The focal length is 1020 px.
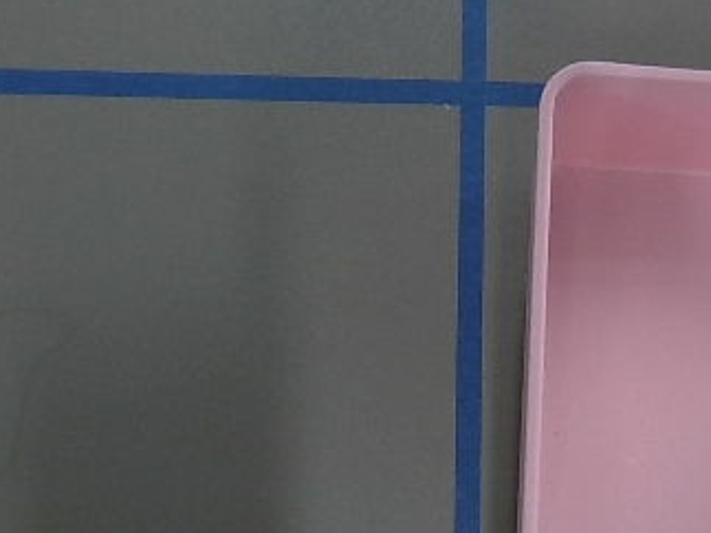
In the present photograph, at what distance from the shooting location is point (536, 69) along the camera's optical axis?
40.8cm

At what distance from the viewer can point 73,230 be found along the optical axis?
1.356ft

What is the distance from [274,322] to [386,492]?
0.08m

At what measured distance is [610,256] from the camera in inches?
15.62

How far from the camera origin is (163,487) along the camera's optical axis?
0.40m

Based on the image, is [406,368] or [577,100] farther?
[406,368]

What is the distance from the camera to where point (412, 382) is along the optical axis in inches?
15.70

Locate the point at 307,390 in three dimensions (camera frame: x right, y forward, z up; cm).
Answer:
(-1.8, 40.1, -4.8)

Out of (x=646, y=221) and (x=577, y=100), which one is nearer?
(x=577, y=100)

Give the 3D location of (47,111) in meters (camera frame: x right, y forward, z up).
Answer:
(-0.120, 0.419, 0.061)

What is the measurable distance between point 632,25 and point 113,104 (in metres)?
0.21

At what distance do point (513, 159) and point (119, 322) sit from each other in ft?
0.55

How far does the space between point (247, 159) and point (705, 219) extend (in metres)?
0.18

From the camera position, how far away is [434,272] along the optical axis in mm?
402

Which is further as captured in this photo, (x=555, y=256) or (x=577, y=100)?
(x=555, y=256)

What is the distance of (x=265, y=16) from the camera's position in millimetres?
417

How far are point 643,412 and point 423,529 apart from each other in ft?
0.32

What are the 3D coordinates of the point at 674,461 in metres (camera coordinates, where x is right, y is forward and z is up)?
(0.124, 0.388, -0.077)

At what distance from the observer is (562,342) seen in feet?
1.29

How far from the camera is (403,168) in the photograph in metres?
0.41

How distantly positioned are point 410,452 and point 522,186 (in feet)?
0.38
